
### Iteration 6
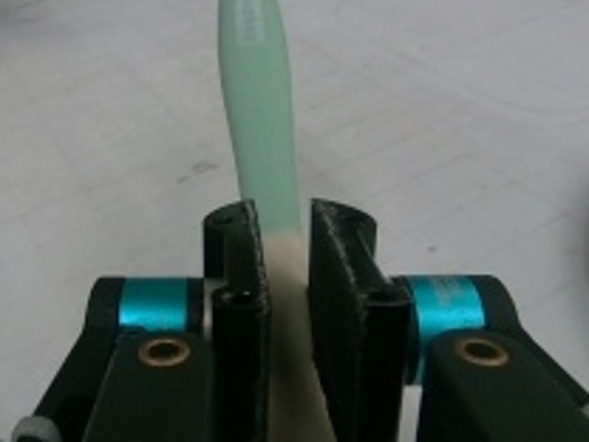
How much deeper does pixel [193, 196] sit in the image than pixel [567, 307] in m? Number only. 0.039
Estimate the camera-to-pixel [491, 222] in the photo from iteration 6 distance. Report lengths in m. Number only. 0.192

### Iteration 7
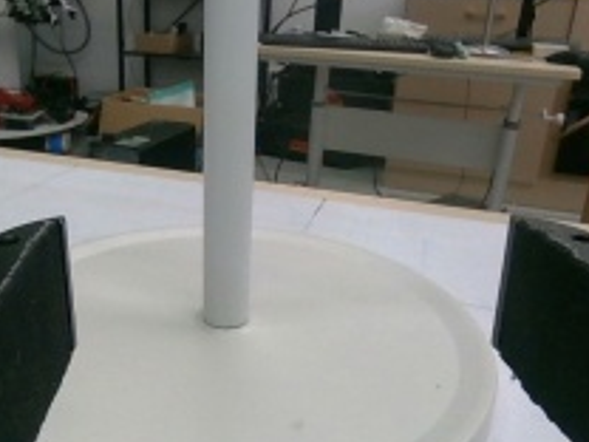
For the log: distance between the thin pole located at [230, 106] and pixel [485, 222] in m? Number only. 0.251
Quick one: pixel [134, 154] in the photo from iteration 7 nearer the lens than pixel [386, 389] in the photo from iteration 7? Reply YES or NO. NO
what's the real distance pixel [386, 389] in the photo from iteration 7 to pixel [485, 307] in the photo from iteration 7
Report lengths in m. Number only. 0.107
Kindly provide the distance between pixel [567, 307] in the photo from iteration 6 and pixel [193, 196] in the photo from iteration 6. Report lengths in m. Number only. 0.115
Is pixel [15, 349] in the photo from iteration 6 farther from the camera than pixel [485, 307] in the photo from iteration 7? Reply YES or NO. NO
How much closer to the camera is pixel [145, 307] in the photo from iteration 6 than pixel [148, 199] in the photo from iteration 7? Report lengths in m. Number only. 0.332
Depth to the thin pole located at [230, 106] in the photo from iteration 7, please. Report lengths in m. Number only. 0.214
